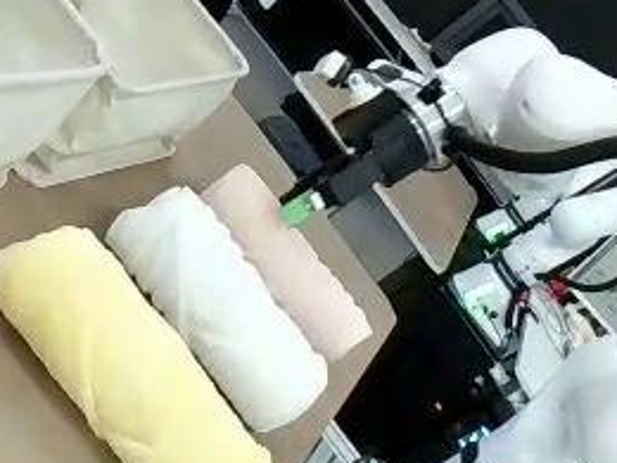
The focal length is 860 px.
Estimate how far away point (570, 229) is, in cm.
192.8
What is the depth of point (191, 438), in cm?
52.7
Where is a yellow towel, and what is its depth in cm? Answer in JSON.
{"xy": [115, 357], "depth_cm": 52.7}
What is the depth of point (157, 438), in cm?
52.5
